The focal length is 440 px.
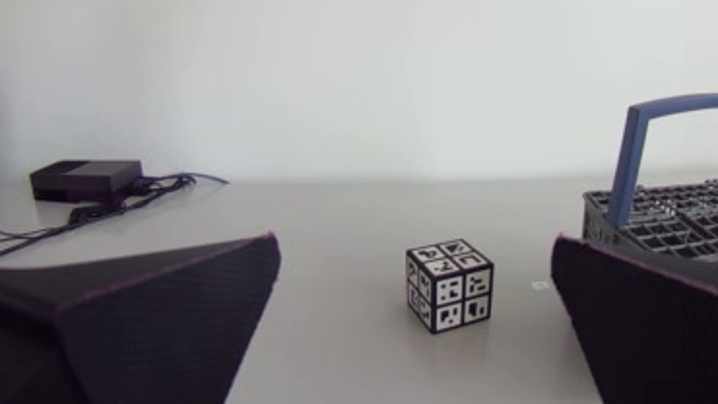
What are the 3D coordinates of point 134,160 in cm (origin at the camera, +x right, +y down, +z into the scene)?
(-49.1, -7.4, 87.0)

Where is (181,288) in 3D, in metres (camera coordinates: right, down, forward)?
(-0.031, 0.016, 0.071)

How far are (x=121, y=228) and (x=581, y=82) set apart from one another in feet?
2.757

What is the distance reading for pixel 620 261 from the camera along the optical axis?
72 mm

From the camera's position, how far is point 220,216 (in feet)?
2.217

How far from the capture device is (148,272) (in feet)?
0.214

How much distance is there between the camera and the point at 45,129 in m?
0.875

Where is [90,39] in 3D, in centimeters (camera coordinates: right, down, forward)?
(-60.3, -32.3, 78.9)

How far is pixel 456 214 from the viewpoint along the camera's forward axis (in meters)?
0.643

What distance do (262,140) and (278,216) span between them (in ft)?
0.697

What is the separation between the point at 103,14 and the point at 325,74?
1.703ft

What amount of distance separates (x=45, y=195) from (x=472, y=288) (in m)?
0.826

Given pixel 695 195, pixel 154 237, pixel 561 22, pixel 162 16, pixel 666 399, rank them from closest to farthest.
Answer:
pixel 666 399
pixel 695 195
pixel 154 237
pixel 561 22
pixel 162 16

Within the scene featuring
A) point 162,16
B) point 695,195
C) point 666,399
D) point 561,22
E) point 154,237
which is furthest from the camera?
point 162,16

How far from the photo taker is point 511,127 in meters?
0.767

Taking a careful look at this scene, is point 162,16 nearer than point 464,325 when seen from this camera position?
No

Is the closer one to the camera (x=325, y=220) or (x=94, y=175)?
(x=325, y=220)

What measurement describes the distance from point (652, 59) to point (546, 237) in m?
0.479

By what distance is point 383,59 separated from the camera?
748 millimetres

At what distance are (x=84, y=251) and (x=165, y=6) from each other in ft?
1.626

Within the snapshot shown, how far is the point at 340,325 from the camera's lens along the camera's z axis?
0.404 meters

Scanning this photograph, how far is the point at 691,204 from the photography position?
292 millimetres

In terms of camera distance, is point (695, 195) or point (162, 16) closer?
point (695, 195)
